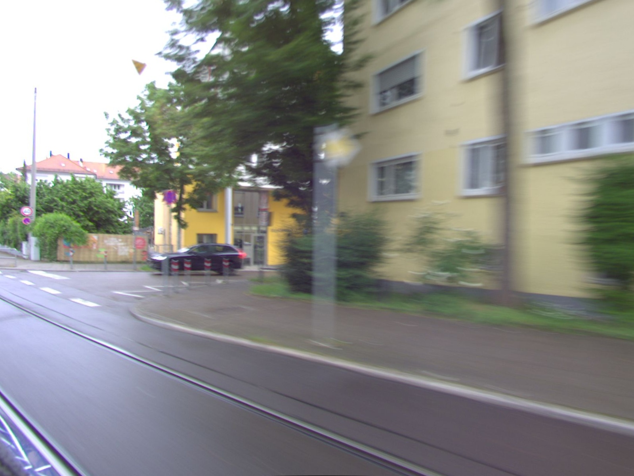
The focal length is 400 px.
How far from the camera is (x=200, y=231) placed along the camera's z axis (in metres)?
29.3

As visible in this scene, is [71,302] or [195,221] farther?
[195,221]

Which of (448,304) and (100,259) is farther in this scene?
(100,259)

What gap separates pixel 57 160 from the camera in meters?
76.0

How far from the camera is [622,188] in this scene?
5794 mm

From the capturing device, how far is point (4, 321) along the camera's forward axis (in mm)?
8117

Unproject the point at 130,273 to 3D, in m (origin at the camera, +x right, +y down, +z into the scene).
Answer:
(-9.73, 1.83, 20.94)

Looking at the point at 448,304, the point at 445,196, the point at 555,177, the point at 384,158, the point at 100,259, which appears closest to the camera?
the point at 448,304

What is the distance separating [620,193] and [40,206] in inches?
1252

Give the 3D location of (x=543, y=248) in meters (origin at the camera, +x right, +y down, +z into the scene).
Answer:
(4.75, 0.20, 8.20)

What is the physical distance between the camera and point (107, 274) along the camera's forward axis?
20351 millimetres

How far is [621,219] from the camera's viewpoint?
5.57 metres

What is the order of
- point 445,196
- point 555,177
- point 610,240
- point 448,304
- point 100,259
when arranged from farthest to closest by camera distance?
point 100,259 > point 445,196 > point 555,177 > point 448,304 > point 610,240

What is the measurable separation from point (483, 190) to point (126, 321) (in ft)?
57.8

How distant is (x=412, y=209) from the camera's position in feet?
38.2

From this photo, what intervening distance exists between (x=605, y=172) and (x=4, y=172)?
2129 inches

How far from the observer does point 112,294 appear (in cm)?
1273

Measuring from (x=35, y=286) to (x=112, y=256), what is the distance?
1081cm

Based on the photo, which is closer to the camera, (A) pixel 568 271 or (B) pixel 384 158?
(A) pixel 568 271

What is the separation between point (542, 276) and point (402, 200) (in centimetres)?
489

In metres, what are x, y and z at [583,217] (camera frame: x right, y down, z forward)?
(4.27, -0.32, 6.25)

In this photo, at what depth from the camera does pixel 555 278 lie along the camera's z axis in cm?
799

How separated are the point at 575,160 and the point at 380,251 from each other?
4278 millimetres
